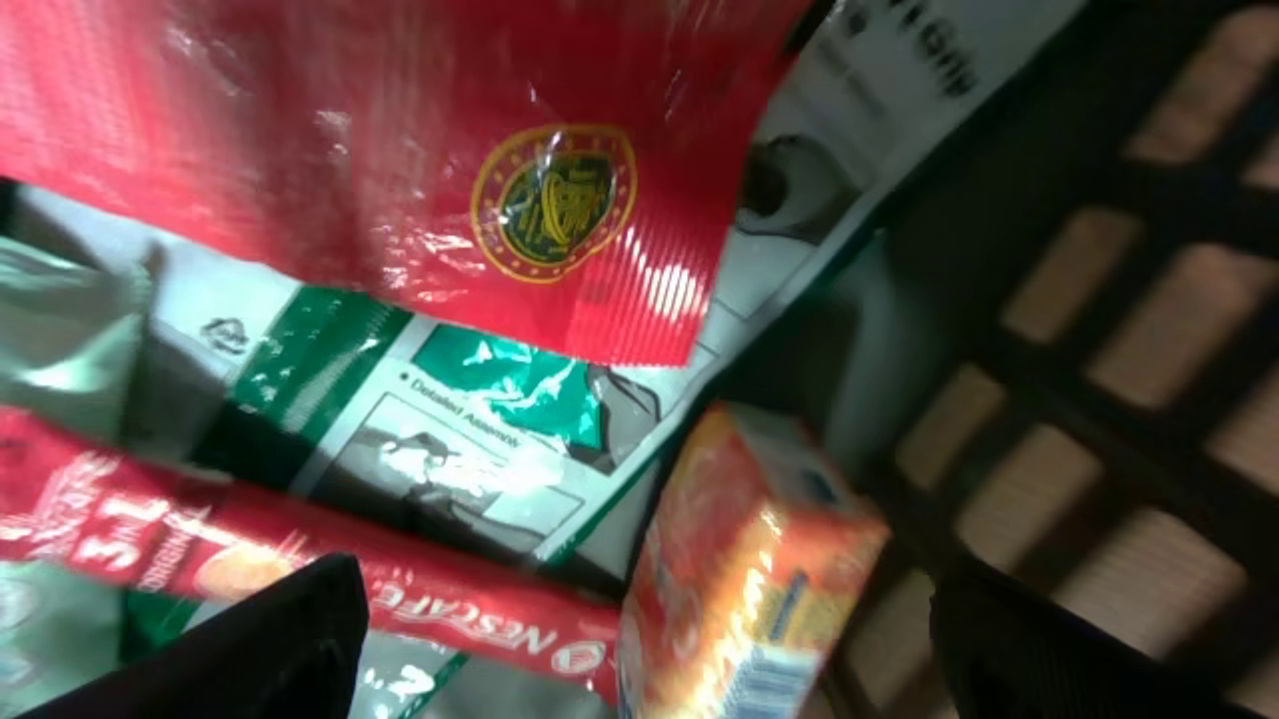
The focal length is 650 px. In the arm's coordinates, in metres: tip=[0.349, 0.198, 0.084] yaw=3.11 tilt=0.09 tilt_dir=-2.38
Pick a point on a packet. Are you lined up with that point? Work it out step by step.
Packet: at (766, 540)
Where the gripper would land: (625, 428)
Error right in the picture ~ 0.021 m
Error up in the picture ~ 0.002 m
Picture right, in the arm's axes = (cos(yaw), sin(yaw)) = (cos(3.11), sin(3.11)) = (-1.000, 0.032)
Picture up, in the arm's axes = (-sin(yaw), cos(yaw)) = (-0.032, -1.000)
Move = error right * picture right + error up * picture up = 0.021 * (-1.000, 0.032) + 0.002 * (-0.032, -1.000) = (-0.021, -0.001) m
Goal = tip + move = (0.349, 0.198) + (-0.021, -0.001) = (0.328, 0.197) m
Distance to move = sqrt((-0.021)**2 + (-0.001)**2) = 0.021 m
Lined up (within 0.02 m)? 0.021 >= 0.02, so no
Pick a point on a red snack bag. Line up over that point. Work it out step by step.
Red snack bag: at (464, 156)
Where the gripper would land: (625, 428)
Error right in the picture ~ -0.025 m
Error up in the picture ~ 0.058 m
Picture right, in the arm's axes = (cos(yaw), sin(yaw)) = (cos(3.11), sin(3.11)) = (-1.000, 0.032)
Picture up, in the arm's axes = (-sin(yaw), cos(yaw)) = (-0.032, -1.000)
Move = error right * picture right + error up * picture up = -0.025 * (-1.000, 0.032) + 0.058 * (-0.032, -1.000) = (0.023, -0.059) m
Goal = tip + move = (0.349, 0.198) + (0.023, -0.059) = (0.372, 0.139) m
Distance to move = sqrt(0.023**2 + (-0.059)**2) = 0.063 m
Already lined up (within 0.02 m)? 0.063 >= 0.02, so no
